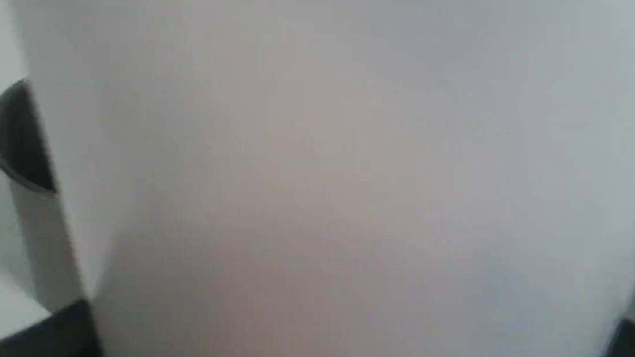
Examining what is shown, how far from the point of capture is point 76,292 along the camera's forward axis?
0.930ft

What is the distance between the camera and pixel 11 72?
420 mm

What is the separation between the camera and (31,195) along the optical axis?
217 millimetres

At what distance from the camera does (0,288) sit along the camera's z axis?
12.13 inches

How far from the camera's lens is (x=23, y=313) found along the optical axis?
0.30 metres

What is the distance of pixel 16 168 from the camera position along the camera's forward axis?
0.23 m

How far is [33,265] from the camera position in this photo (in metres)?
0.28

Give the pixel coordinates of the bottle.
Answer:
(338, 172)
